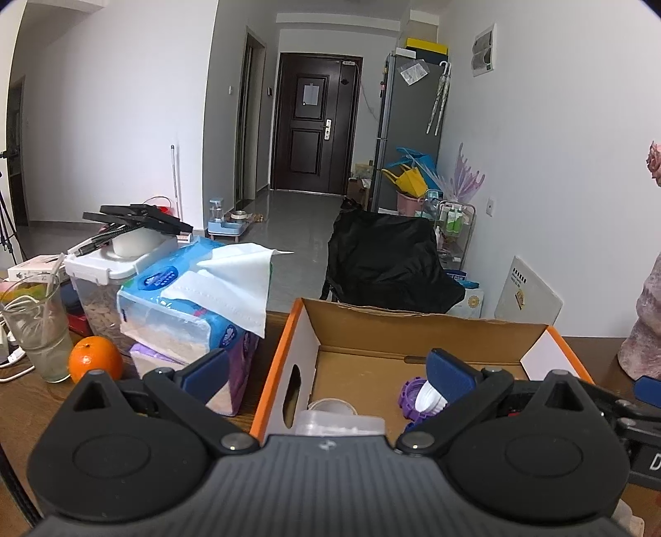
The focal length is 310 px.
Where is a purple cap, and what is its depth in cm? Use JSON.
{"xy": [409, 392], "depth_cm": 28.4}
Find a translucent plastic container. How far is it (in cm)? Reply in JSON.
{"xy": [339, 424], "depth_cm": 20.0}
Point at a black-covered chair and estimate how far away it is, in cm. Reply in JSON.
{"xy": [388, 261], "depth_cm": 137.3}
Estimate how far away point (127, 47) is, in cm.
170.7
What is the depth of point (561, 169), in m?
0.911
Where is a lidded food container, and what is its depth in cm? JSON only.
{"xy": [108, 280], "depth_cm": 24.0}
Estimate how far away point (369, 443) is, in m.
0.059
